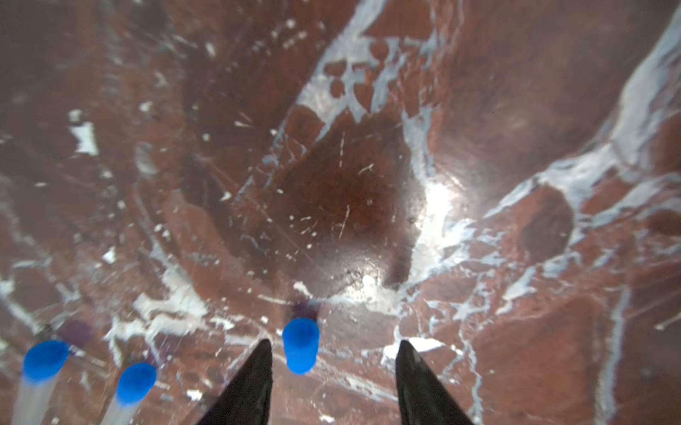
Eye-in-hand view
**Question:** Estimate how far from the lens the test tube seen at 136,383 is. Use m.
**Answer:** 0.131 m

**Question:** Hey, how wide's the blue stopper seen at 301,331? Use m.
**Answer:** 0.015 m

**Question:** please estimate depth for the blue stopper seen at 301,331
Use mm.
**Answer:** 109 mm

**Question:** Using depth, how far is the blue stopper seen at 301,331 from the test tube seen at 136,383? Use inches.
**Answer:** 4.0 in

